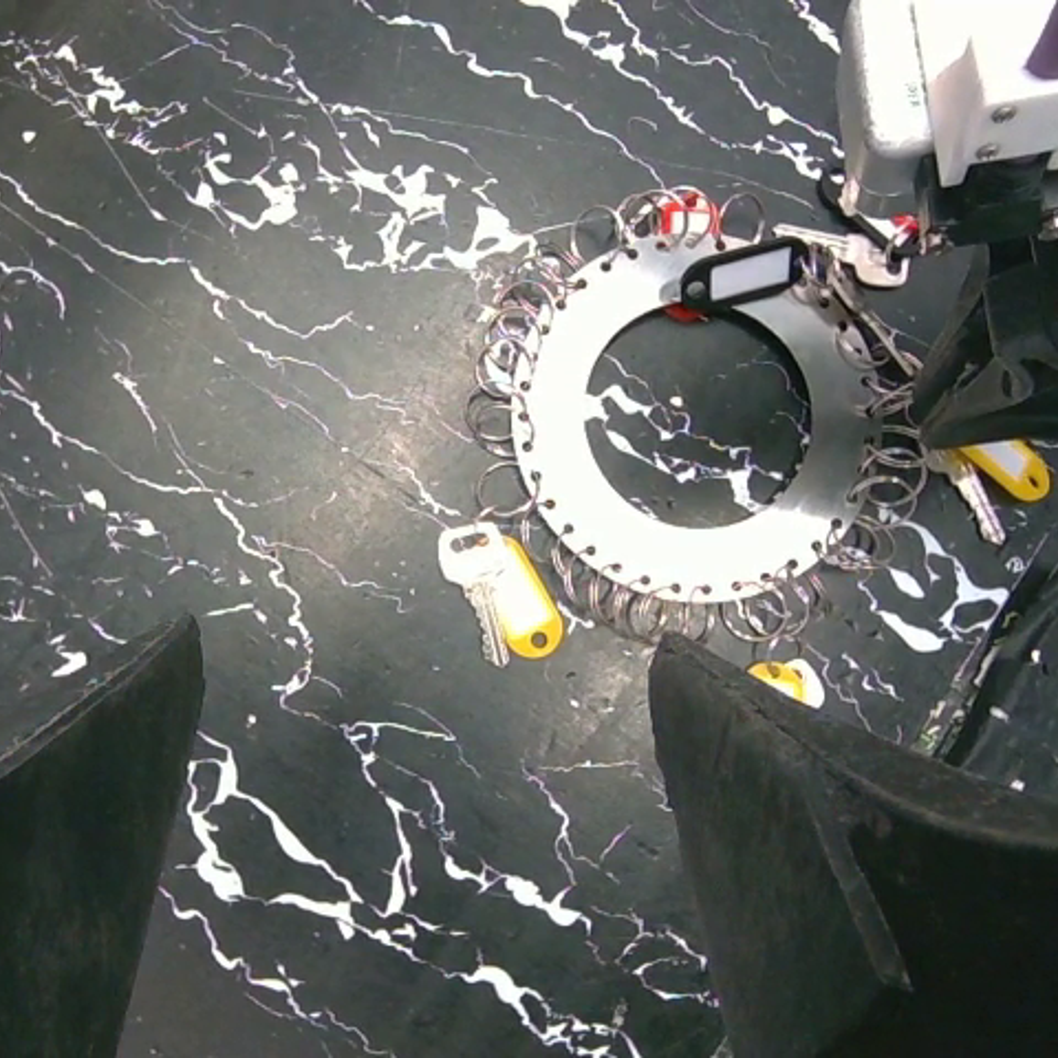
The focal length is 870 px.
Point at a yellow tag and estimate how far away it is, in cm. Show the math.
Location: (532, 622)
Edges: (507, 538), (541, 657)
Apparent span = √((541 - 507)² + (657 - 538)²) = 124 px
True span ≈ 4.6 cm
Distance from the camera = focal length · true span / apparent span = 870 · 4.6 / 124 = 32.3 cm
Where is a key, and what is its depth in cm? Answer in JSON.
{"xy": [962, 472], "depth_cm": 32.5}
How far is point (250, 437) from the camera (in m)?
0.327
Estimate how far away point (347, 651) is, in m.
0.321
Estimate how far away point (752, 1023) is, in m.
0.100
